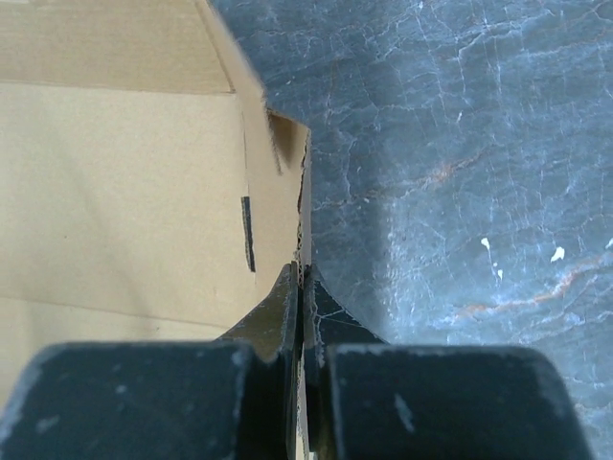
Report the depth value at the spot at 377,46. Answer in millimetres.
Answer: 236 mm
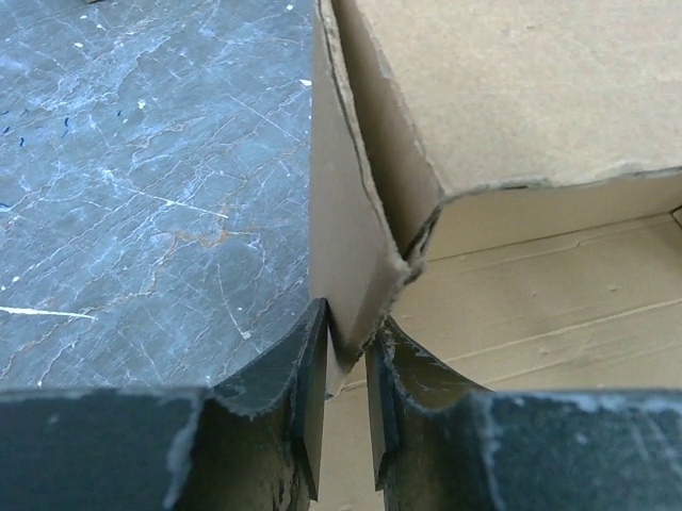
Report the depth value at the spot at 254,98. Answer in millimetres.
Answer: 281 mm
